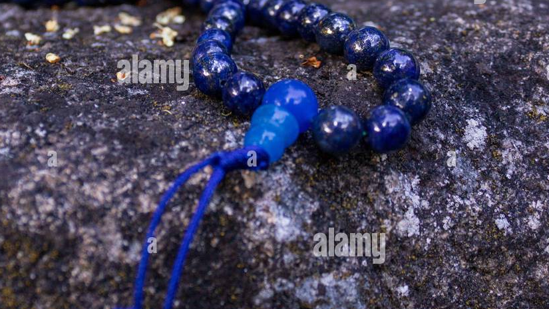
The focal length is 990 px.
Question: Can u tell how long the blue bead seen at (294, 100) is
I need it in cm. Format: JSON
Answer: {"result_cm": 1}

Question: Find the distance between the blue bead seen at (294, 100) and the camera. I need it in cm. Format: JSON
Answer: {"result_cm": 19}

